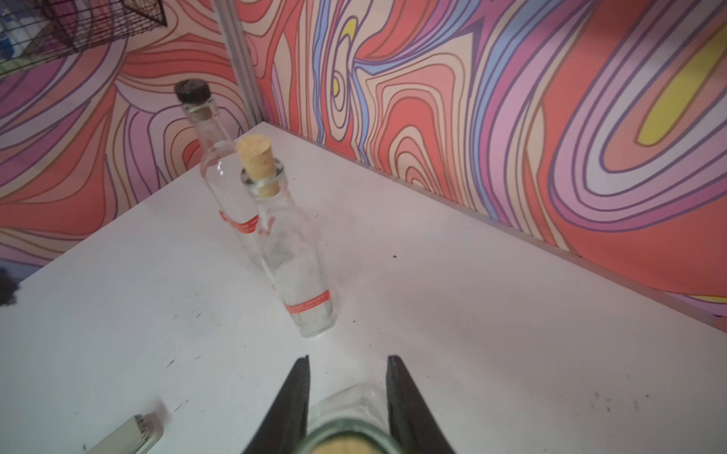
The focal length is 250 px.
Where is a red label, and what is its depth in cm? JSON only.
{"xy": [324, 297], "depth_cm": 29.5}
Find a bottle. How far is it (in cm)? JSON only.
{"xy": [286, 230], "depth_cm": 21.4}
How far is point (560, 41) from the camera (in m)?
0.314
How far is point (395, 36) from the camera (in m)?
0.417
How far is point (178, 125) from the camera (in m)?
0.586
